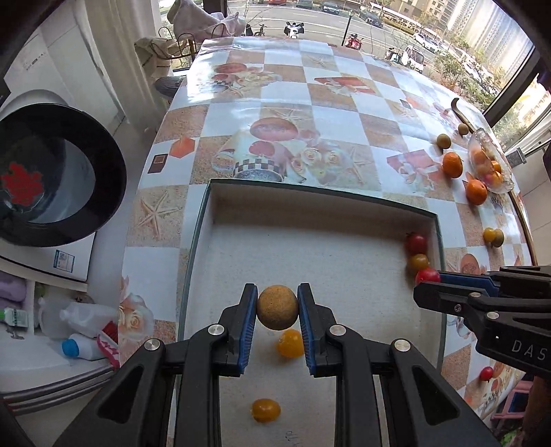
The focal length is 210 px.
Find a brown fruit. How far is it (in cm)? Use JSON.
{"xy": [278, 304], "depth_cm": 10.7}
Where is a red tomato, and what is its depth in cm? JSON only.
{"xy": [416, 242], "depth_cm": 17.0}
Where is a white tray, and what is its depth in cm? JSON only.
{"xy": [262, 233], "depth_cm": 17.8}
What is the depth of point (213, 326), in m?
0.078
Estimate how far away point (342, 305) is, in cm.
16.3
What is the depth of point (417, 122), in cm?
25.8
